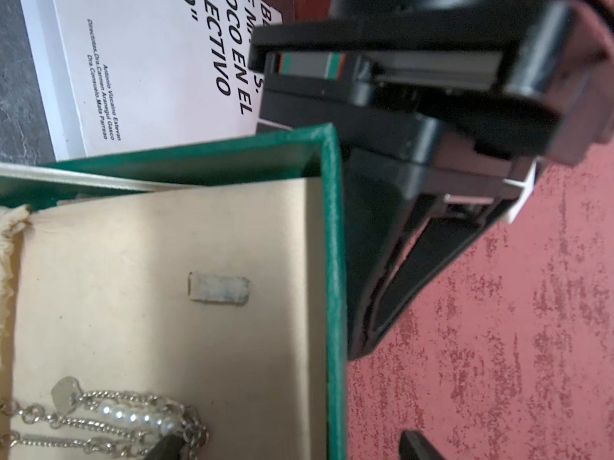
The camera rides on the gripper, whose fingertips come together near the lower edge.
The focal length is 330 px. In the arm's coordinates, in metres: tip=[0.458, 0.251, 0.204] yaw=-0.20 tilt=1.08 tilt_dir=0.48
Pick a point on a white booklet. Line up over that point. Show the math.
White booklet: pixel (140, 51)
Where the gripper would land: (289, 452)
Gap right in the image ≈ 0.019 m (as if seen from straight overhead; perspective puts the point's pixel left of the landing spot)
Gap up in the image ≈ 0.193 m
Image right, in the arm's axes = (cos(yaw), sin(yaw)) = (cos(-0.20), sin(-0.20)) = (0.980, -0.199)
Image up, in the arm's axes = (-sin(yaw), cos(yaw)) = (0.199, 0.980)
Move = gap right * image right + gap up * image up = 0.019 * (0.980, -0.199) + 0.193 * (0.199, 0.980) = (0.057, 0.185) m
New position = tip + move = (0.458, 0.251) + (0.057, 0.185) = (0.515, 0.436) m
Distance to move = sqrt(0.057^2 + 0.185^2) = 0.194 m
Lined up already (within 0.02 m)? 0.194 >= 0.02, so no
